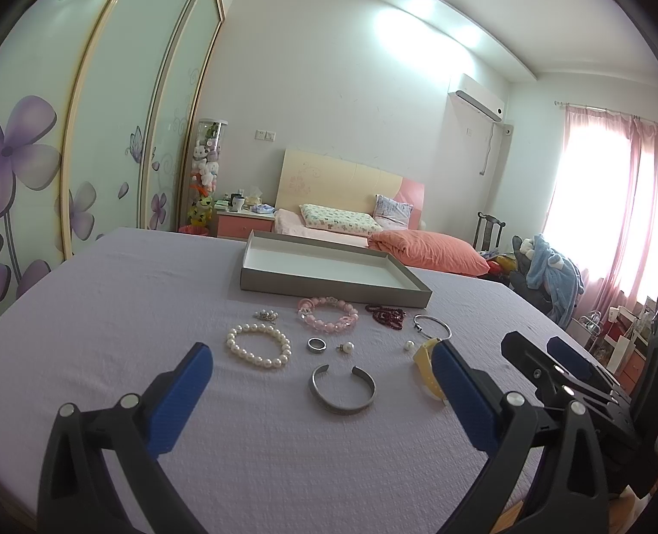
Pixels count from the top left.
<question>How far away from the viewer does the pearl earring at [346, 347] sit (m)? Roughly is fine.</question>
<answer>0.3 metres</answer>
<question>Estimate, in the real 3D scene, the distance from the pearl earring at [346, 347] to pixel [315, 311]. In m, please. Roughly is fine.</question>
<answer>0.1 metres</answer>
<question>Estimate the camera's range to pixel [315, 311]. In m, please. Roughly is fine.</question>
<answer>0.4 metres</answer>
